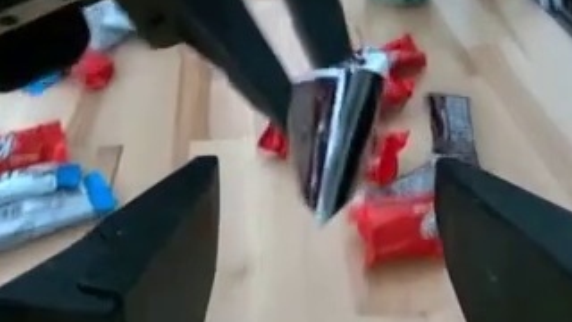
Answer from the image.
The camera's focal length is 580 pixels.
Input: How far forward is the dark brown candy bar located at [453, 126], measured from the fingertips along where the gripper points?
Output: Roughly 25.2 centimeters
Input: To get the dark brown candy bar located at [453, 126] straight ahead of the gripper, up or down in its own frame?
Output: Down
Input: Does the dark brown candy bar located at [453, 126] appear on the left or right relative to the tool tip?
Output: Right
